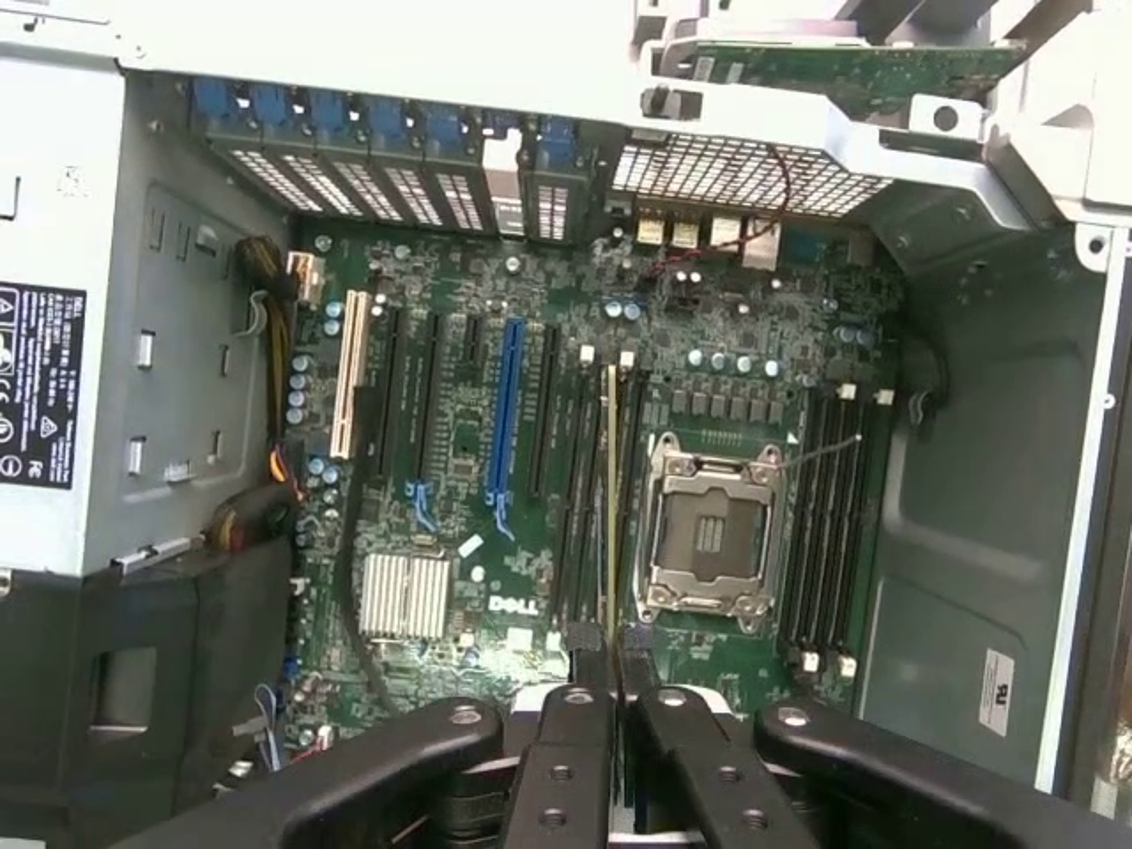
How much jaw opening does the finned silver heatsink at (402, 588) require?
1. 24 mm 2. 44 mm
2.

